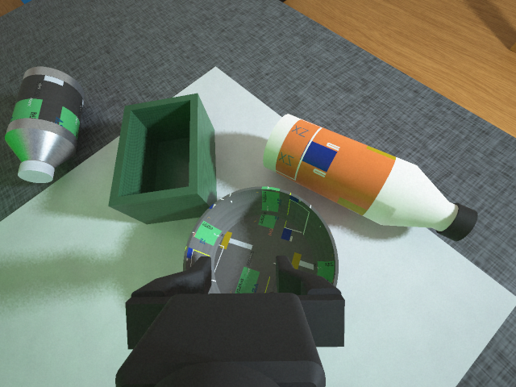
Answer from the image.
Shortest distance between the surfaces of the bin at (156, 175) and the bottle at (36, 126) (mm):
94
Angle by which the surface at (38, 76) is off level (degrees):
17
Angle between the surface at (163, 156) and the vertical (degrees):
90
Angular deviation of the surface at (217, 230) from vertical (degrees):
25
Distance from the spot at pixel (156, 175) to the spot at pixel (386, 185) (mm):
250
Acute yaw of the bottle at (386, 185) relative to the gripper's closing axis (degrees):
33
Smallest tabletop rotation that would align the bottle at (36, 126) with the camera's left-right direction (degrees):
79
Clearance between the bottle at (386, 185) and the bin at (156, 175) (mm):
59
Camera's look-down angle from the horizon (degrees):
66
